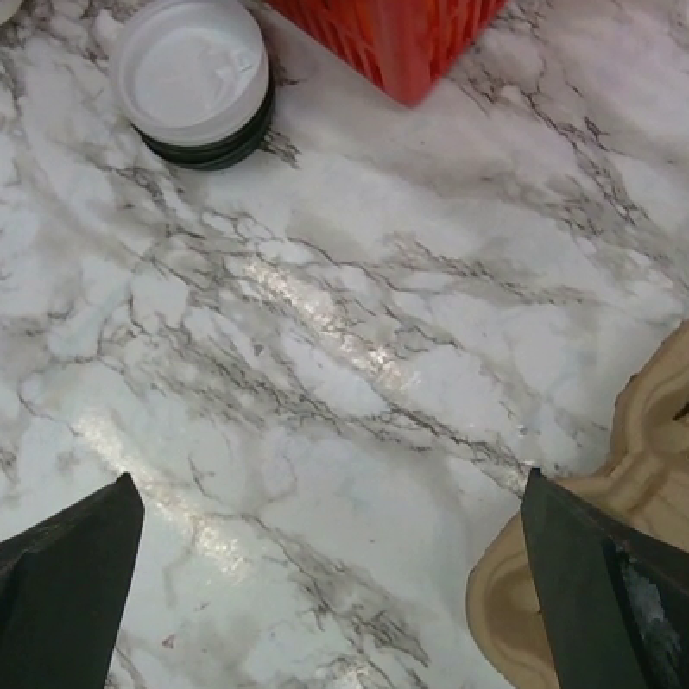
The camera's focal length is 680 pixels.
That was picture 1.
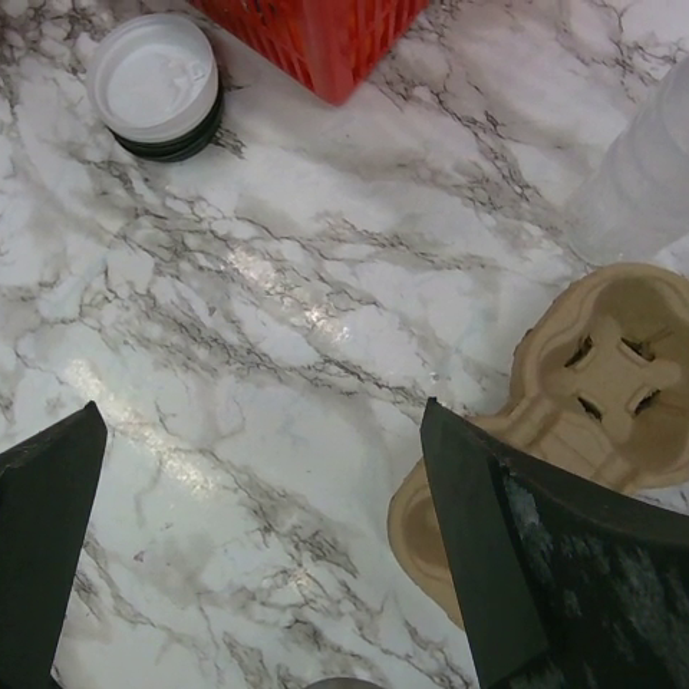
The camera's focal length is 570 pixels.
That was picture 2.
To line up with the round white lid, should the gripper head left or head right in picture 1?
left
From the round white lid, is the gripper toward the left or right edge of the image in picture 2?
right
